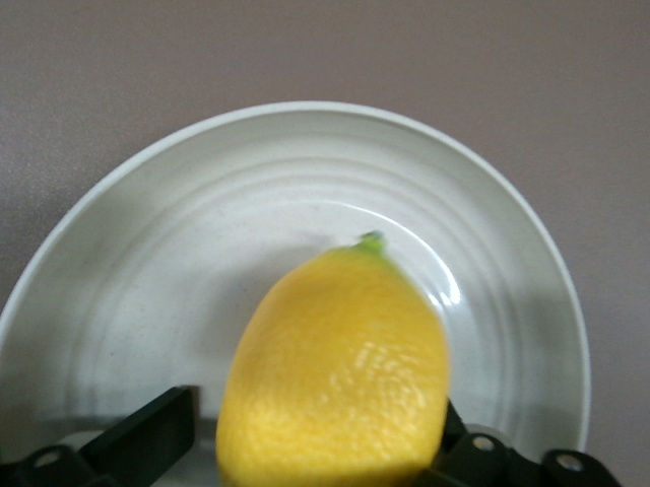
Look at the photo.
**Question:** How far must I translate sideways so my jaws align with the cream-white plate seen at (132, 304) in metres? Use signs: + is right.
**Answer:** -0.051

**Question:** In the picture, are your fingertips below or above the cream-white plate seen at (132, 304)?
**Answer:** below

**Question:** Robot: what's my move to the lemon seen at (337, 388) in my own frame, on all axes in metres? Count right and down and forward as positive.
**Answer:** [0.013, -0.038, -0.075]

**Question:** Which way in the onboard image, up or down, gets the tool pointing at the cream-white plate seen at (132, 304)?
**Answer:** up

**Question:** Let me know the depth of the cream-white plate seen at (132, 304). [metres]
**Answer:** 0.122

